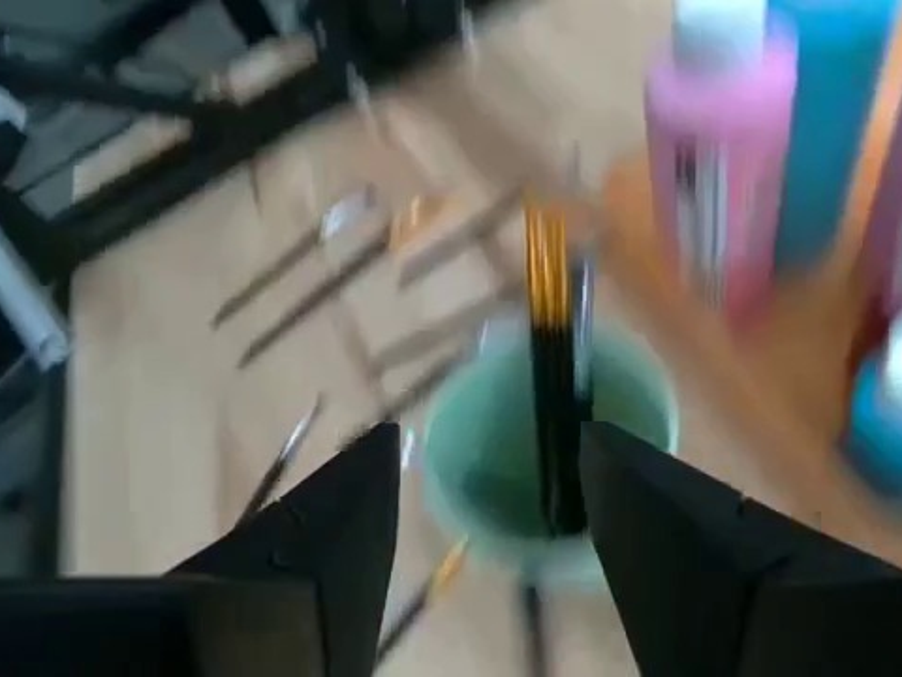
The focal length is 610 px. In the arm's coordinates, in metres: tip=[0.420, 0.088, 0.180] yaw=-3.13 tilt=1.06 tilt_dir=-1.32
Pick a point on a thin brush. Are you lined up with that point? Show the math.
Thin brush: pixel (440, 582)
Spot straight below the gripper: (650, 642)
Error right in the image ≈ -0.089 m
Error up in the image ≈ 0.032 m
Image right, in the arm's axes = (cos(yaw), sin(yaw)) = (cos(-3.13), sin(-3.13)) = (-1.000, -0.012)
Image up, in the arm's axes = (-sin(yaw), cos(yaw)) = (0.012, -1.000)
Move = error right × image right + error up × image up = -0.089 × (-1.000, -0.012) + 0.032 × (0.012, -1.000) = (0.089, -0.031) m
Target = tip + move = (0.420, 0.088) + (0.089, -0.031) = (0.509, 0.057) m
Distance to move = √(0.089² + (-0.031)²) = 0.094 m
Lined up (within 0.02 m)? 0.094 ≥ 0.02, so no
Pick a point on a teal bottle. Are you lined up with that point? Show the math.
Teal bottle: pixel (846, 27)
Spot straight below the gripper: (650, 642)
Error right in the image ≈ 0.116 m
Error up in the image ≈ 0.155 m
Image right, in the arm's axes = (cos(yaw), sin(yaw)) = (cos(-3.13), sin(-3.13)) = (-1.000, -0.012)
Image up, in the arm's axes = (-sin(yaw), cos(yaw)) = (0.012, -1.000)
Move = error right × image right + error up × image up = 0.116 × (-1.000, -0.012) + 0.155 × (0.012, -1.000) = (-0.114, -0.156) m
Target = tip + move = (0.420, 0.088) + (-0.114, -0.156) = (0.306, -0.068) m
Distance to move = √((-0.114)² + (-0.156)²) = 0.193 m
Lined up (within 0.02 m)? 0.193 ≥ 0.02, so no
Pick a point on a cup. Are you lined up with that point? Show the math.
Cup: pixel (478, 439)
Spot straight below the gripper: (650, 642)
Error right in the image ≈ -0.039 m
Error up in the image ≈ 0.058 m
Image right, in the arm's axes = (cos(yaw), sin(yaw)) = (cos(-3.13), sin(-3.13)) = (-1.000, -0.012)
Image up, in the arm's axes = (-sin(yaw), cos(yaw)) = (0.012, -1.000)
Move = error right × image right + error up × image up = -0.039 × (-1.000, -0.012) + 0.058 × (0.012, -1.000) = (0.040, -0.058) m
Target = tip + move = (0.420, 0.088) + (0.040, -0.058) = (0.460, 0.030) m
Distance to move = √(0.040² + (-0.058)²) = 0.070 m
Lined up (within 0.02 m)? 0.070 ≥ 0.02, so no
